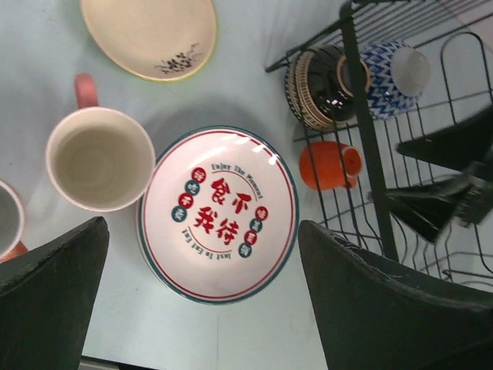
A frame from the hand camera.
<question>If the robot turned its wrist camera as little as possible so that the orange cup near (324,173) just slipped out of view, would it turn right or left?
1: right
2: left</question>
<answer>2</answer>
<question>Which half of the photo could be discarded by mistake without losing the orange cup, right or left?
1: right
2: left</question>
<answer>2</answer>
